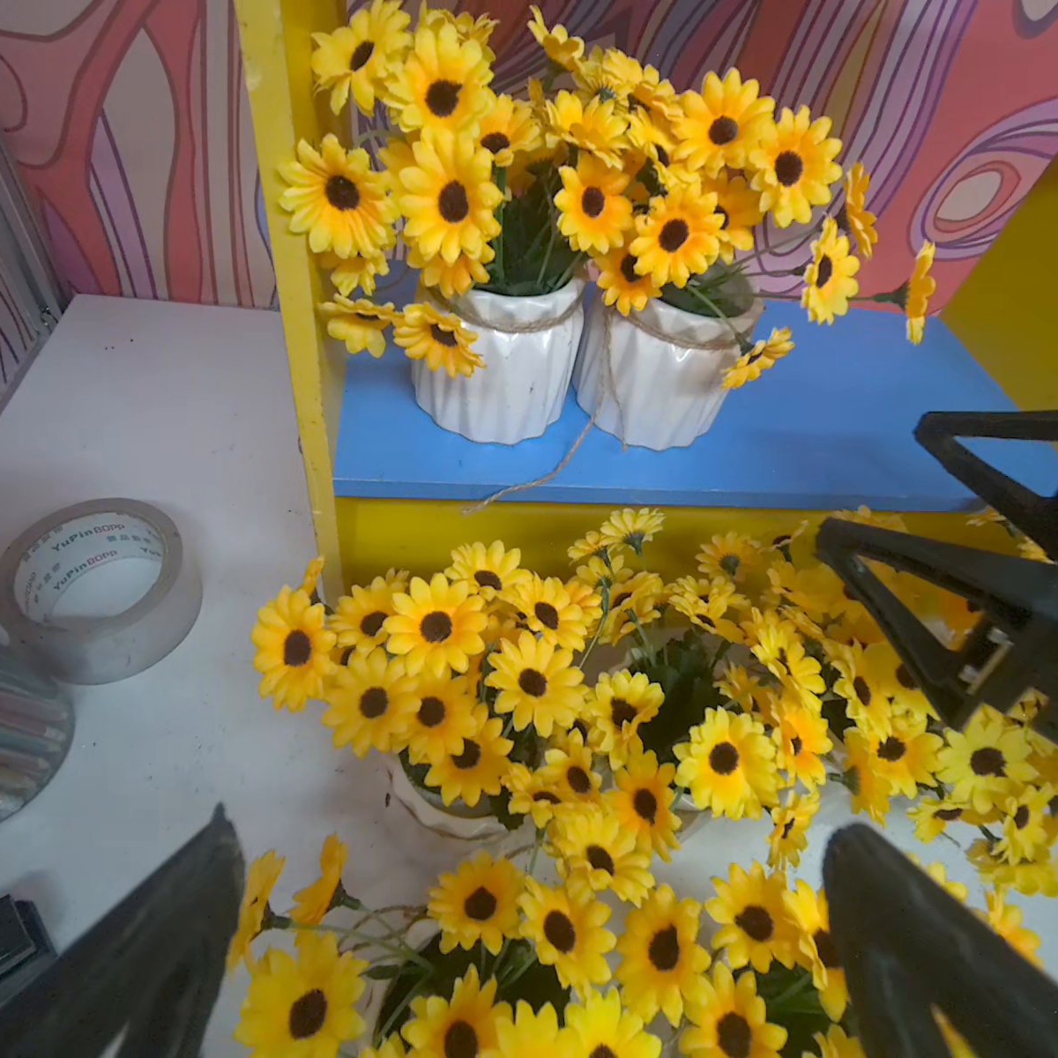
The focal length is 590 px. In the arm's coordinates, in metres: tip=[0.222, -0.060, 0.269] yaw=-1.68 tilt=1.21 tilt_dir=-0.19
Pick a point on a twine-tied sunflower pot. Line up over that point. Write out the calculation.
Twine-tied sunflower pot: pixel (499, 406)
Where the gripper would land: (440, 988)
Error right in the picture ≈ 0.001 m
Error up in the picture ≈ 0.217 m
Picture right, in the arm's axes = (cos(yaw), sin(yaw)) = (cos(-1.68), sin(-1.68)) = (-0.109, -0.994)
Picture up, in the arm's axes = (-sin(yaw), cos(yaw)) = (0.994, -0.109)
Move = error right × picture right + error up × picture up = 0.001 × (-0.109, -0.994) + 0.217 × (0.994, -0.109) = (0.216, -0.025) m
Goal = tip + move = (0.222, -0.060) + (0.216, -0.025) = (0.438, -0.085) m
Distance to move = √(0.216² + (-0.025)²) = 0.217 m
Lined up already (within 0.02 m)? 0.217 ≥ 0.02, so no
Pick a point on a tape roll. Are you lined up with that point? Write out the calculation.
Tape roll: pixel (93, 534)
Where the gripper would land: (440, 988)
Error right in the picture ≈ -0.239 m
Error up in the picture ≈ 0.222 m
Picture right, in the arm's axes = (cos(yaw), sin(yaw)) = (cos(-1.68), sin(-1.68)) = (-0.109, -0.994)
Picture up, in the arm's axes = (-sin(yaw), cos(yaw)) = (0.994, -0.109)
Move = error right × picture right + error up × picture up = -0.239 × (-0.109, -0.994) + 0.222 × (0.994, -0.109) = (0.247, 0.213) m
Goal = tip + move = (0.222, -0.060) + (0.247, 0.213) = (0.469, 0.153) m
Distance to move = √(0.247² + 0.213²) = 0.326 m
Lined up (within 0.02 m)? 0.326 ≥ 0.02, so no
